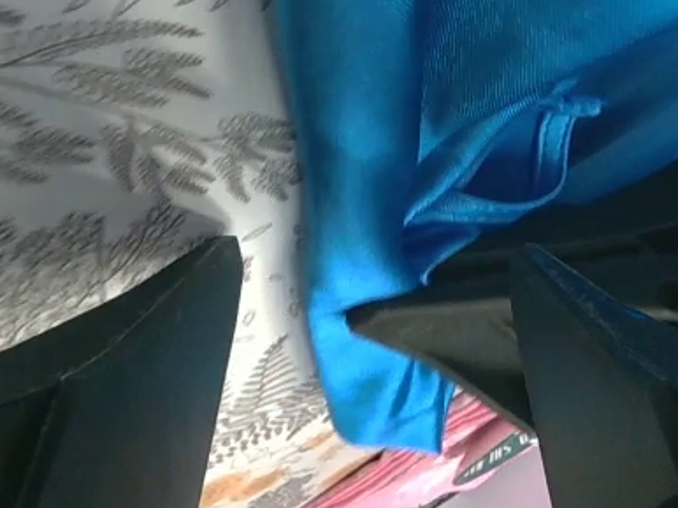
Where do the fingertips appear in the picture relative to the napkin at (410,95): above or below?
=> below
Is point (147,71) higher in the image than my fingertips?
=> yes
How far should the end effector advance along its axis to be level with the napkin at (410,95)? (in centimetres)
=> 1.0 centimeters
